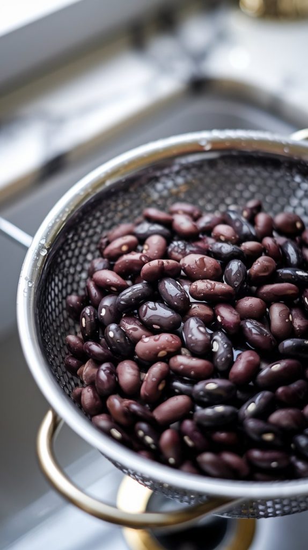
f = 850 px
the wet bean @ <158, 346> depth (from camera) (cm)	28.3
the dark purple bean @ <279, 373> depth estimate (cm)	27.6
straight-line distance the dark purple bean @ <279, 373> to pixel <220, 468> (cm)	3.7
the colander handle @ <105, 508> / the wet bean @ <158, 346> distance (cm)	5.6
